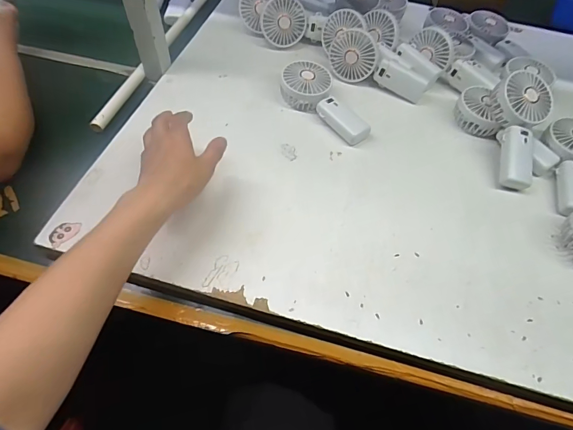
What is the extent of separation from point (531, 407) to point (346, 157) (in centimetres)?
40.3

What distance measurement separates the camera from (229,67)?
2.354 feet

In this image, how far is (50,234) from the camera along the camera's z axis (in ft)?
1.548

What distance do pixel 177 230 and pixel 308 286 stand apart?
7.44 inches

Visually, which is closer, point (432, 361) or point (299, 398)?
point (432, 361)

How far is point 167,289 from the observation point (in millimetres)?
445

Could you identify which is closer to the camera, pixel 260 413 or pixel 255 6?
pixel 260 413

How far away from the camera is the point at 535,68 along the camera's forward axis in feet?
2.312

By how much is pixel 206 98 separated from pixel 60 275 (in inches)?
16.92

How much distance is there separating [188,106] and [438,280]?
0.492 meters

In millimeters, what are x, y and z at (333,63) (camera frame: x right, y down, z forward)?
(90, -293, 702)

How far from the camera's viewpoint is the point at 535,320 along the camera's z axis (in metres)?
0.446

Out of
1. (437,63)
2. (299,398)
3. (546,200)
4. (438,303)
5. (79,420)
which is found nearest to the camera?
(438,303)

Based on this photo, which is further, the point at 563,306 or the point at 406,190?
the point at 406,190

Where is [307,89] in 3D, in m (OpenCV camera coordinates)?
(0.035, -0.215, 0.625)

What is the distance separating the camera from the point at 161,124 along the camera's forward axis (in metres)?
0.468

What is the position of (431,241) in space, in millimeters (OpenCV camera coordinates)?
(202, 37, 504)

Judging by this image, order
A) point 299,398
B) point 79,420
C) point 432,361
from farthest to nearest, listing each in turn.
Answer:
point 79,420 → point 299,398 → point 432,361

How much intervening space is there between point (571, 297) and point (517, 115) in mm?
280

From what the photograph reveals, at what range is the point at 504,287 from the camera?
18.78 inches

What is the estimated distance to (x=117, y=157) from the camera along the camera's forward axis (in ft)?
1.835

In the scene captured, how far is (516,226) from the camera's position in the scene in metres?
0.537

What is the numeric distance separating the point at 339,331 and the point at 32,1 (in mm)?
843
